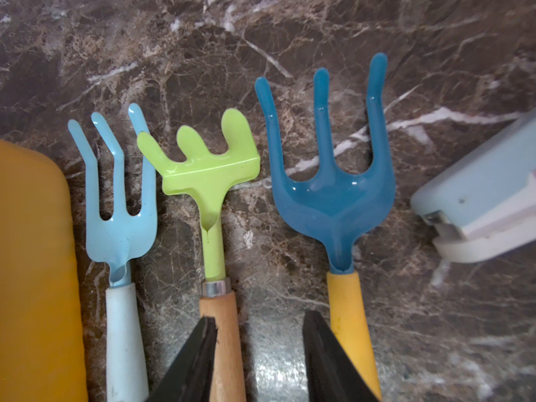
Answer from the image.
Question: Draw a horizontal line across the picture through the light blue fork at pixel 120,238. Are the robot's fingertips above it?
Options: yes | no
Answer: no

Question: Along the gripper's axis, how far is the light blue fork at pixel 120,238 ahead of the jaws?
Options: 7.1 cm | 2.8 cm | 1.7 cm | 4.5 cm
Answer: 7.1 cm

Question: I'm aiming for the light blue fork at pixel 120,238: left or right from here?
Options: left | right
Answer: left

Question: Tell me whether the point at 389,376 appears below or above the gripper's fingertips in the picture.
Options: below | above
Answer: below

